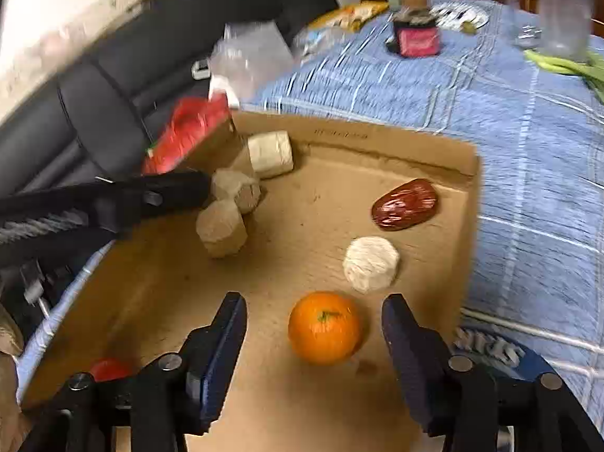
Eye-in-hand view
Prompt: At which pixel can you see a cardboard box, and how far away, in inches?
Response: column 422, row 147, 8 inches

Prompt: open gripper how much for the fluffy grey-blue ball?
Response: No fluffy grey-blue ball in this image.

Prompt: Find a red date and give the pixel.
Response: column 404, row 204

